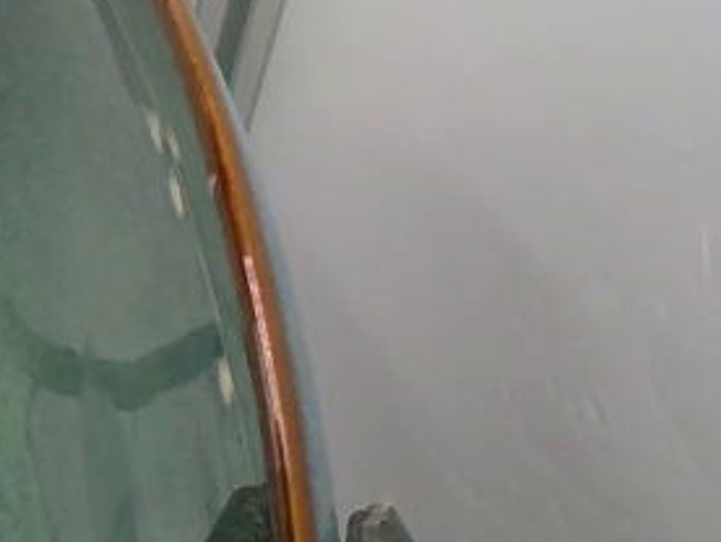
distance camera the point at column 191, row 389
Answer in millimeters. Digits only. 190
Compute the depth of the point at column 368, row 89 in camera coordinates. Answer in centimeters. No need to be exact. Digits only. 33
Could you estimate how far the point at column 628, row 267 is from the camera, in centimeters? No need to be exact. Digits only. 25
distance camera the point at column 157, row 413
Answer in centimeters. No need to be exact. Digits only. 20
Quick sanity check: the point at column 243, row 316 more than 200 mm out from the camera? Nope.
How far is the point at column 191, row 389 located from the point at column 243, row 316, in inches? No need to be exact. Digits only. 3
